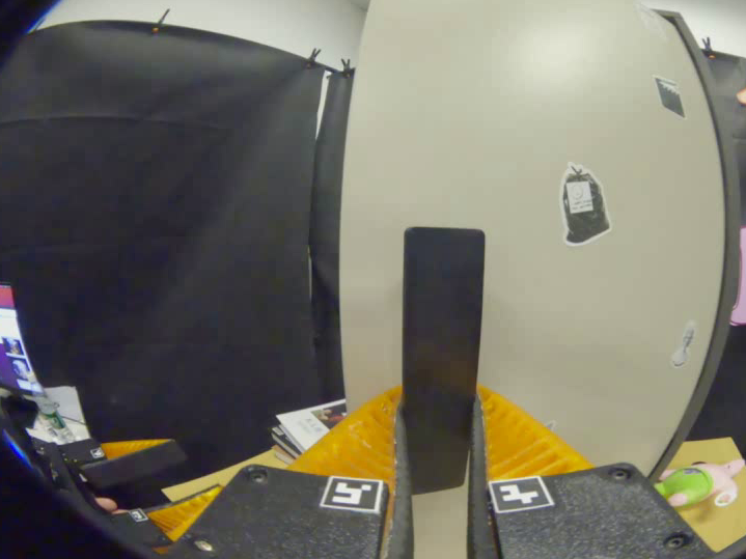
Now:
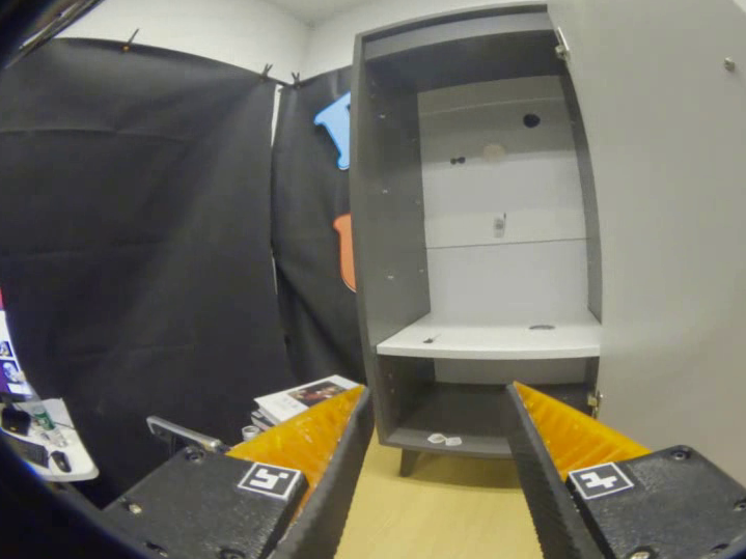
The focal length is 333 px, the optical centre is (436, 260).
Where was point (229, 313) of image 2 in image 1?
[258, 314]
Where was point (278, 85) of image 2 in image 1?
[326, 71]
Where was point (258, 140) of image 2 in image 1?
[301, 131]
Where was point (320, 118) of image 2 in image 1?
hidden
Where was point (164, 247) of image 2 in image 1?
[191, 242]
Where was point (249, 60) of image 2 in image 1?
[294, 44]
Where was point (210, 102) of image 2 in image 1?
[248, 86]
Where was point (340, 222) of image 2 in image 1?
hidden
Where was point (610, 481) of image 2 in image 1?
on the gripper
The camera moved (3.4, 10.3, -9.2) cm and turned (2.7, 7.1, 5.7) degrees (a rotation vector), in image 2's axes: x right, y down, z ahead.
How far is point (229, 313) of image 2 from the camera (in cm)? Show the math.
Match in image 1: (258, 314)
Lens distortion: too large to triangulate
Depth: about 97.7 cm
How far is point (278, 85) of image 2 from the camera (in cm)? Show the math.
Match in image 1: (326, 71)
Lens distortion: too large to triangulate
Depth: about 115.5 cm
